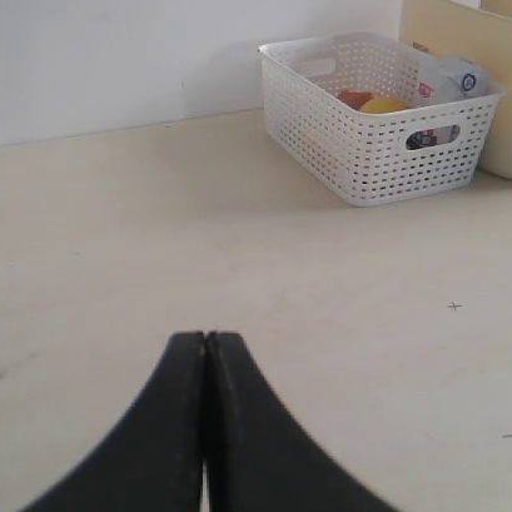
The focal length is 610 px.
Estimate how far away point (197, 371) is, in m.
0.10
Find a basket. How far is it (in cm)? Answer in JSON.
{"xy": [354, 152], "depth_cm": 51.9}
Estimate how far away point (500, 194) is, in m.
0.56
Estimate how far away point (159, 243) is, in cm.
50.1
